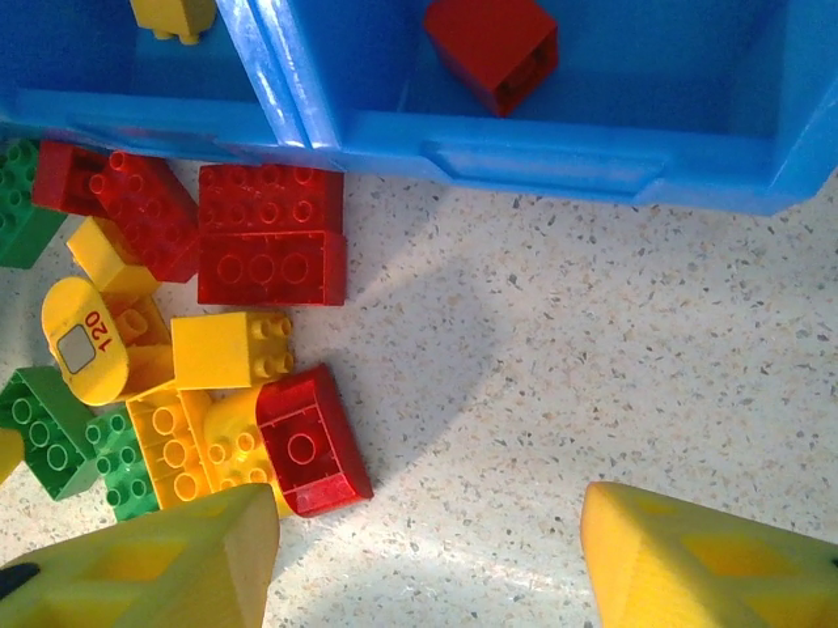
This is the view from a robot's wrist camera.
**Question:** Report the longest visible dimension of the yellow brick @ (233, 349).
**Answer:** 4.7 cm

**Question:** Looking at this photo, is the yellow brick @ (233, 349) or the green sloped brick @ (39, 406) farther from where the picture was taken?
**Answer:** The green sloped brick

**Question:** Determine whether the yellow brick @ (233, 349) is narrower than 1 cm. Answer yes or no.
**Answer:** No

